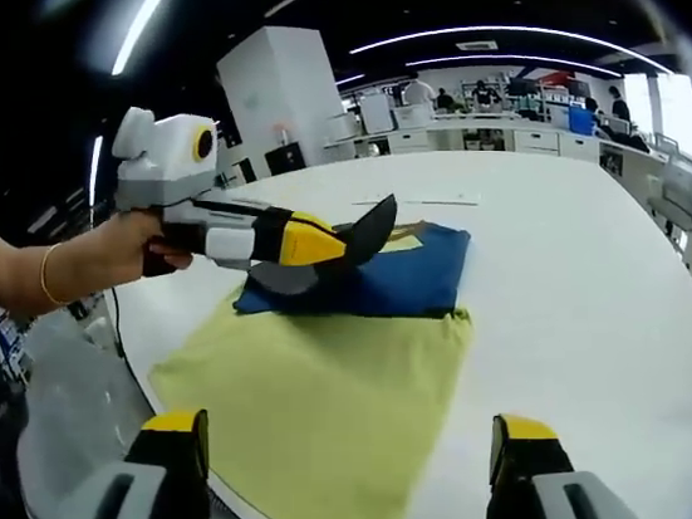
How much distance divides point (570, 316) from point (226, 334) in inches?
16.52

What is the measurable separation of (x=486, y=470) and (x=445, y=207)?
1.509 ft

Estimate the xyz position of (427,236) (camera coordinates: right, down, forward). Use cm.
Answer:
(12.5, -3.6, 39.4)

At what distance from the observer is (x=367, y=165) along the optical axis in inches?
40.99

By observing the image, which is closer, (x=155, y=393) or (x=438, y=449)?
(x=438, y=449)

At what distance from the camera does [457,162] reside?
30.91 inches

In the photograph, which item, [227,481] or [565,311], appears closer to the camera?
[227,481]

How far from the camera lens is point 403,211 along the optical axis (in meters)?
0.521

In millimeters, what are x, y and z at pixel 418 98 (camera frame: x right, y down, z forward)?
(1157, -2647, 3624)

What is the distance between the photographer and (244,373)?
0.838ft

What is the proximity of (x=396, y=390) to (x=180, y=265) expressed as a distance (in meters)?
0.211

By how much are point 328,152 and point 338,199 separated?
241.2 cm

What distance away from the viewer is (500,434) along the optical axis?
0.074 m

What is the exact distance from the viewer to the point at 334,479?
14.1cm

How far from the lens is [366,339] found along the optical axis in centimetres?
25.7

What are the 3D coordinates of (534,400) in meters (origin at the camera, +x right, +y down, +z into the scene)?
(0.149, 0.104, 0.146)

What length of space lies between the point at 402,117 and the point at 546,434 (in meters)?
2.553

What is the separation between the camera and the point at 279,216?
0.199 meters

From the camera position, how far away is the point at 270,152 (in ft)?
8.756

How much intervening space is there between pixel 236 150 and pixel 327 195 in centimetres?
296.0

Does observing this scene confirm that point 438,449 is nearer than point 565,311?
Yes

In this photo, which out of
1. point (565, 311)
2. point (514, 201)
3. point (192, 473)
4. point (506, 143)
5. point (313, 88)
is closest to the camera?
point (192, 473)

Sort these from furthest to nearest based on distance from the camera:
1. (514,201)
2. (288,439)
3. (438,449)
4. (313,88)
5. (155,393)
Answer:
(313,88), (514,201), (155,393), (288,439), (438,449)
